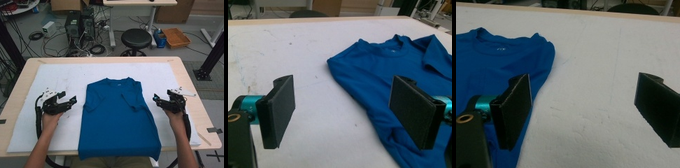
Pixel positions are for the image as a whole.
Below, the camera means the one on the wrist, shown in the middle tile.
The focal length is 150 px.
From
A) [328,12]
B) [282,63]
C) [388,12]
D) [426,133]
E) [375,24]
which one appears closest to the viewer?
[426,133]

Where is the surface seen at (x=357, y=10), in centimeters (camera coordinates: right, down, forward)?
(29.2, -127.8, 263.9)

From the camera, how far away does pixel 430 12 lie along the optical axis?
3176 mm

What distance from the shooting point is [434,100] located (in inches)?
3.06

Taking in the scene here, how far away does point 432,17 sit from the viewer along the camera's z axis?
10.001ft

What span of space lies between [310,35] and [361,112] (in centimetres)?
20.9

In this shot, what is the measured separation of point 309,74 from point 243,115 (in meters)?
0.154

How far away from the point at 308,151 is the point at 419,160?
0.106 m

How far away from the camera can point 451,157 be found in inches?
2.89

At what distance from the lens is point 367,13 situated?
2.784 m

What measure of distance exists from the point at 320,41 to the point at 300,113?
0.600 feet

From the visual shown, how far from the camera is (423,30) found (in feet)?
1.728

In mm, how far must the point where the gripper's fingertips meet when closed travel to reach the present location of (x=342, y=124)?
62

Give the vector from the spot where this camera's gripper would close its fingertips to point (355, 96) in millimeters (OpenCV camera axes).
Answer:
(17, 10, 83)

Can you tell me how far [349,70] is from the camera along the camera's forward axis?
23.0cm

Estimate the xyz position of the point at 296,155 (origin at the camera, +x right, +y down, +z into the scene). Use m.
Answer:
(-0.038, 0.062, 0.128)

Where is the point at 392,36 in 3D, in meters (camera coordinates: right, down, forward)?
(0.141, -0.127, 0.417)

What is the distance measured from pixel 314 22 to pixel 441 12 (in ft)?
15.814

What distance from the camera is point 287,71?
8.19 inches

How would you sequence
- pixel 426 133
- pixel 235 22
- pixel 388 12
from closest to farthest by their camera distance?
1. pixel 426 133
2. pixel 235 22
3. pixel 388 12

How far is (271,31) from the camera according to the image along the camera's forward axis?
0.945ft

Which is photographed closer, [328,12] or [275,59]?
[275,59]

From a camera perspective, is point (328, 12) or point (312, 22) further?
point (328, 12)

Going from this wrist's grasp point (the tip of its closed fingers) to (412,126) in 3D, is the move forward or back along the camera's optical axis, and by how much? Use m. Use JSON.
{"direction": "back", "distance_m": 0.025}

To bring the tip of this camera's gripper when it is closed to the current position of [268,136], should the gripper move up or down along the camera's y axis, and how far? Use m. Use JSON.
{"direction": "down", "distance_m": 0.019}

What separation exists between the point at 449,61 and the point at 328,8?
7.187 ft

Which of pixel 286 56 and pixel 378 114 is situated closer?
pixel 378 114
